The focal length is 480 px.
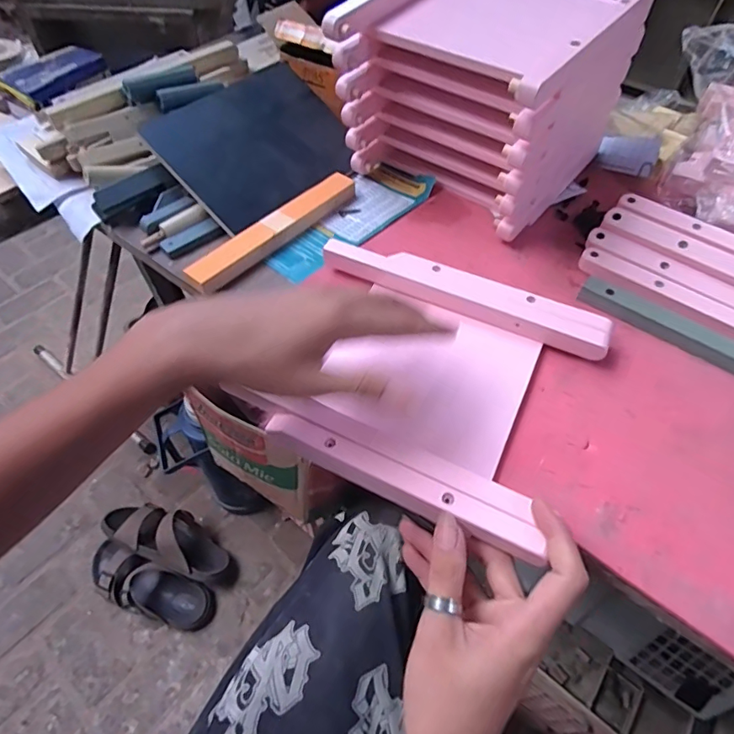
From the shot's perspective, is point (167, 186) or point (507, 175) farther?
point (167, 186)

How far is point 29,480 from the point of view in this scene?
0.259 metres

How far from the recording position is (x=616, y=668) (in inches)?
24.42

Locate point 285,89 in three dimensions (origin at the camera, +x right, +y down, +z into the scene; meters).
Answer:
(-0.092, -0.316, 0.546)

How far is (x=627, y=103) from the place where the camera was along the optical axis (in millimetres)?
570

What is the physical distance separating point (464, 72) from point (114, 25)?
0.618 m

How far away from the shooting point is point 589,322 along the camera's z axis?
38.4cm

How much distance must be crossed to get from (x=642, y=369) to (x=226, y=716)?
0.487m

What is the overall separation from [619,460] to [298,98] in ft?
1.625

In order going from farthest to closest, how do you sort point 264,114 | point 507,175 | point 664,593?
1. point 264,114
2. point 507,175
3. point 664,593

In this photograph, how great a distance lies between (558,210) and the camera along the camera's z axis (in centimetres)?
50.6

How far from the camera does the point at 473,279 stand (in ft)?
1.366

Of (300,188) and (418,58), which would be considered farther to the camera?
(300,188)

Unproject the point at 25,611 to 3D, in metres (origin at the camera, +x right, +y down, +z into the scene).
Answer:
(-0.658, 0.471, 0.924)

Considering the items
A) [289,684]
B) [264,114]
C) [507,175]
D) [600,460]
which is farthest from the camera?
[264,114]

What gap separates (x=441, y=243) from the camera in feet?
1.571

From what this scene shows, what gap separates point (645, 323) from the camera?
1.340ft

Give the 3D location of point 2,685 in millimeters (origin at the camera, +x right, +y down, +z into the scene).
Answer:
(-638, 558, 840)

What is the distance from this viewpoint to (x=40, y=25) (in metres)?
0.752

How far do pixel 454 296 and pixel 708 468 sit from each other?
223 mm

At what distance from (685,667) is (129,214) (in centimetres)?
77.7

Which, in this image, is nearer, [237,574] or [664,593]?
[664,593]

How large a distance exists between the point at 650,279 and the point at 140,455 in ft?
3.473
